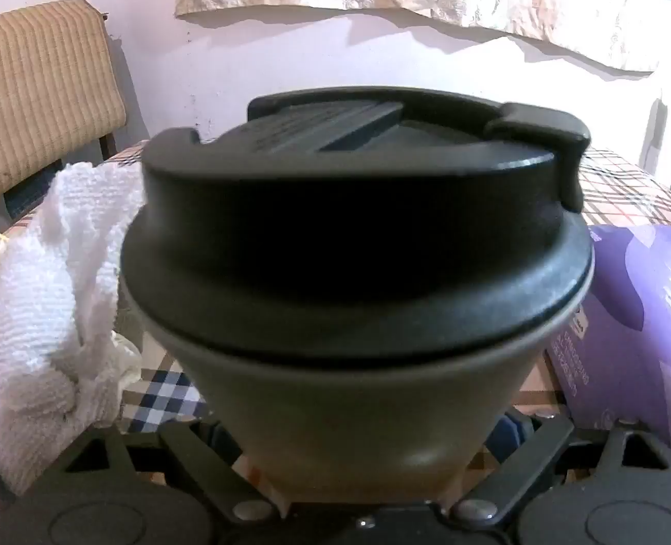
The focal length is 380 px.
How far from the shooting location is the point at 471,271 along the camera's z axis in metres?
0.04

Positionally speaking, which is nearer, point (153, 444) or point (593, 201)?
point (153, 444)

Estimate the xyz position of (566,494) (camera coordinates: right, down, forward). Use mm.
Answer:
(40, 38, 49)

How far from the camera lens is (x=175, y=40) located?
890mm

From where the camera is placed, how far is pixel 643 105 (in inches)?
28.91

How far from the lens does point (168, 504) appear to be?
0.05 metres

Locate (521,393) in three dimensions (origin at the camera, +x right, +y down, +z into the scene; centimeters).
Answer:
(8.2, 5.3, 15.0)

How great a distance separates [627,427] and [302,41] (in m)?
1.03

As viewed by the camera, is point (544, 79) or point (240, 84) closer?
point (544, 79)

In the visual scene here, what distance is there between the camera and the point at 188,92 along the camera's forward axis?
0.98 metres

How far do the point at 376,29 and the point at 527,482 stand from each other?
1001 millimetres

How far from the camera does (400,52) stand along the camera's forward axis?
839 millimetres

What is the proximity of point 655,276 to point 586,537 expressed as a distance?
10.3 centimetres

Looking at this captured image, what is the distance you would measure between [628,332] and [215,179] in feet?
0.41

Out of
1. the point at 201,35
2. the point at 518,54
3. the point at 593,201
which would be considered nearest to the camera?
the point at 593,201

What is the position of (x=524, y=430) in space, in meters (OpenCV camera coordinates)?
(0.047, 0.039, 0.082)

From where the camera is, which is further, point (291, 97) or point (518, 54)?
point (518, 54)

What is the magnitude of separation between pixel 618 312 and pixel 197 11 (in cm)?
110.3

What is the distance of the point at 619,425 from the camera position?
0.07 m

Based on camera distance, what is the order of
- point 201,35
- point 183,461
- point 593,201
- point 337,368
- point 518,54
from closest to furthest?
point 337,368, point 183,461, point 593,201, point 518,54, point 201,35

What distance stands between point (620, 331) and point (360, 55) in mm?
951

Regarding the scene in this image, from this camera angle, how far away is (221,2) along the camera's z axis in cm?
77.0

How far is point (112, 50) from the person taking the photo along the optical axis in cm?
91.2
